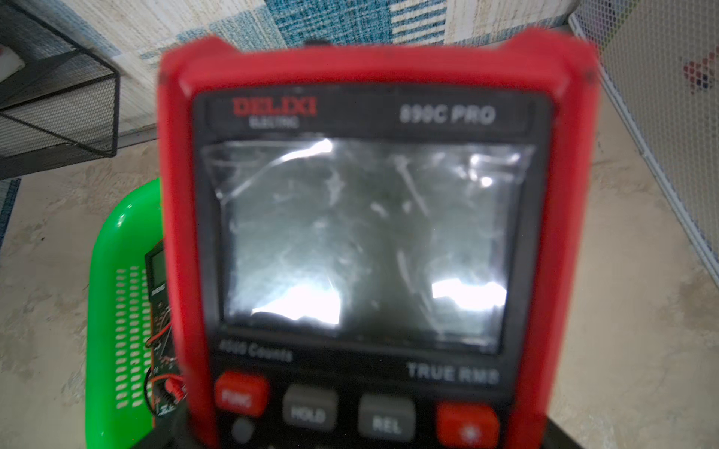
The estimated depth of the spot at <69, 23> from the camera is 30.2 centimetres.
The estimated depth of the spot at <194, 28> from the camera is 31.8 centimetres.
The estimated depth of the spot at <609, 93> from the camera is 28.3 centimetres.
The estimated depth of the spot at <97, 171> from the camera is 45.4 centimetres.
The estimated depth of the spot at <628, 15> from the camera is 24.6 centimetres.
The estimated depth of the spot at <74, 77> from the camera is 36.0 centimetres.
